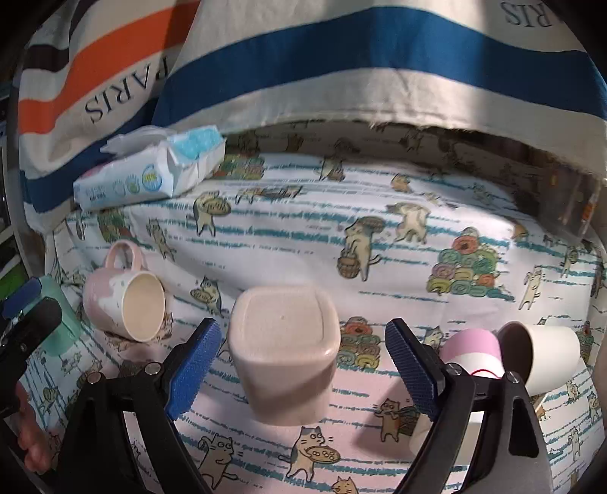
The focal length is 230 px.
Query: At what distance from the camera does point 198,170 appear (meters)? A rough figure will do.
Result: 0.22
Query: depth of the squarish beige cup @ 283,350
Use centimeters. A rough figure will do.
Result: 11
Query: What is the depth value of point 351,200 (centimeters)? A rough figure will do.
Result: 17
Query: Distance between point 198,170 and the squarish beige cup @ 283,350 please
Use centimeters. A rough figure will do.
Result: 20
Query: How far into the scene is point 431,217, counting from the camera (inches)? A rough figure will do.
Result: 6
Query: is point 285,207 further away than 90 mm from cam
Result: yep
